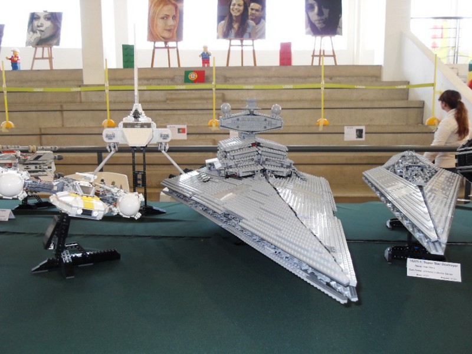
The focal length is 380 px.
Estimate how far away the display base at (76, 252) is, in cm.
89.5
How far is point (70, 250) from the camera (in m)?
0.832
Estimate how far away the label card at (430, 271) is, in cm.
82.9
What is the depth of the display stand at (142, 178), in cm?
141.7
